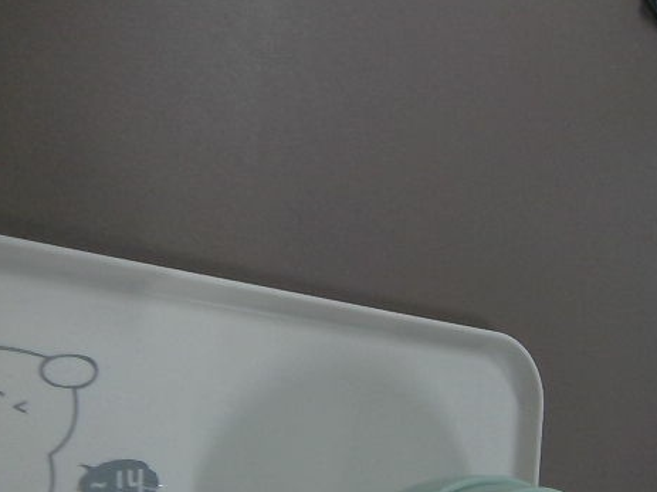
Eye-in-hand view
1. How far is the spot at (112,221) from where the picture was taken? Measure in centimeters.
24.9 centimeters
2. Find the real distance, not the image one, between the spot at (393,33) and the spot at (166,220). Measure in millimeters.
150 millimeters
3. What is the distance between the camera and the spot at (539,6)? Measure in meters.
0.384 meters
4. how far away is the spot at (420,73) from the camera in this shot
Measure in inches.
13.1 inches
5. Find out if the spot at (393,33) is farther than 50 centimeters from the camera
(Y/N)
N
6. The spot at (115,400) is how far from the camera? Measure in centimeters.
24.1 centimeters
